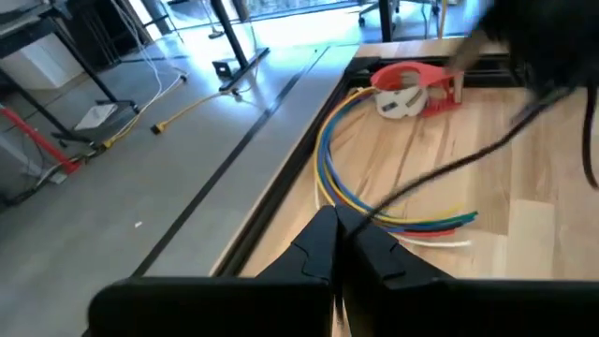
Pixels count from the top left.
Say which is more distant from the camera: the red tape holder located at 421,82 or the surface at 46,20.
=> The surface at 46,20
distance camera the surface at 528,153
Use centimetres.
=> 37.3 centimetres
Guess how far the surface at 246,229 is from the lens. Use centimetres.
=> 39.6 centimetres
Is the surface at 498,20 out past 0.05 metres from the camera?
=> Yes
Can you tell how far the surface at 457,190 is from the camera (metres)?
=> 0.365 metres
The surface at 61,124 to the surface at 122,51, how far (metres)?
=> 1.696 metres
